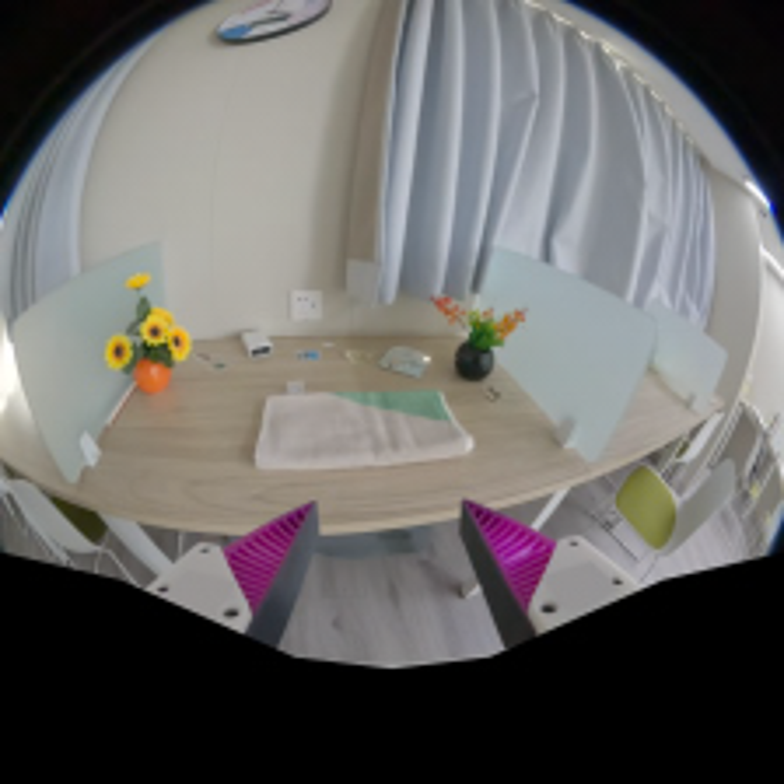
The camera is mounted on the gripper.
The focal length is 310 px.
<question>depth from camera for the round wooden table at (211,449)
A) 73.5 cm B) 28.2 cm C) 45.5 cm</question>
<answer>C) 45.5 cm</answer>
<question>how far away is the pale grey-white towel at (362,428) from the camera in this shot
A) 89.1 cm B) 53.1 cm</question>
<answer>B) 53.1 cm</answer>
